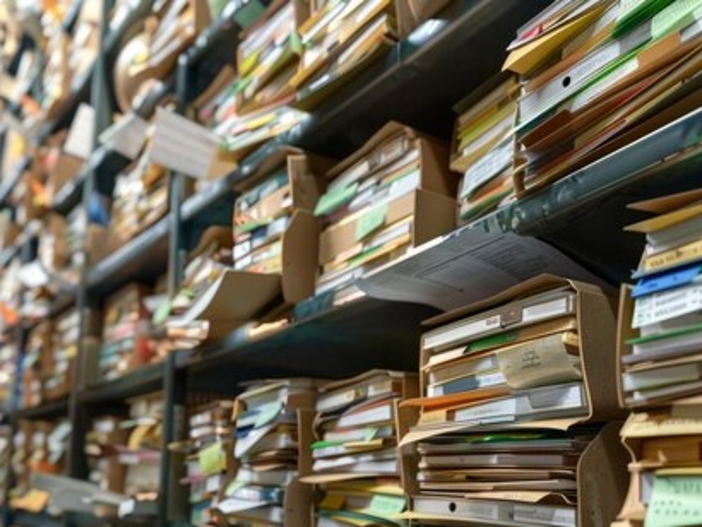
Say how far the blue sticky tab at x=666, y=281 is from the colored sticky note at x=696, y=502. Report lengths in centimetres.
Taking depth into account, the blue sticky tab at x=666, y=281 and the colored sticky note at x=696, y=502 are 20.8 centimetres apart.
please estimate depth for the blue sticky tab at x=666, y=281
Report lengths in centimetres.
The blue sticky tab at x=666, y=281 appears at a camera distance of 92.1 centimetres.
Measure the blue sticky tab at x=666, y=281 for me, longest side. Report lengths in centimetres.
Measured along its longest side, the blue sticky tab at x=666, y=281 is about 6.8 centimetres.
